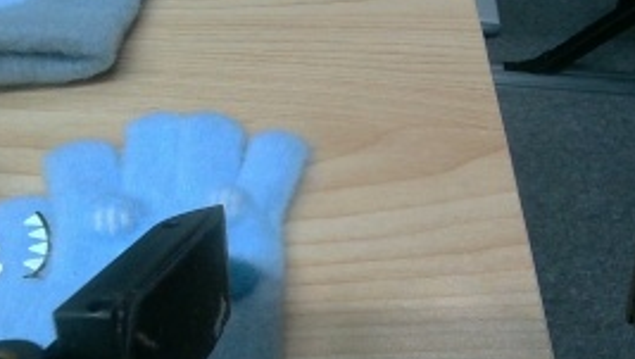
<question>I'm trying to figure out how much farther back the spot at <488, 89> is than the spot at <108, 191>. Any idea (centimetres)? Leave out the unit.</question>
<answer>4.4</answer>
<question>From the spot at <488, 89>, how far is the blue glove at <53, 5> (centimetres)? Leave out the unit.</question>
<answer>16.7</answer>
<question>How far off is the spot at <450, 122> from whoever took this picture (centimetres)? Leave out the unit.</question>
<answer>18.1</answer>
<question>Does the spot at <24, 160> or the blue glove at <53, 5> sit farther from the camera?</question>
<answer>blue glove at <53, 5></answer>
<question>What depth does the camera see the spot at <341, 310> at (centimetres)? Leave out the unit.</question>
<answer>13.0</answer>
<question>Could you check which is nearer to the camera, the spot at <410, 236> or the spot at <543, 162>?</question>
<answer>spot at <410, 236></answer>
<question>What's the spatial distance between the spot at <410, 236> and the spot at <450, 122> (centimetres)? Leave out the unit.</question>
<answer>5.5</answer>
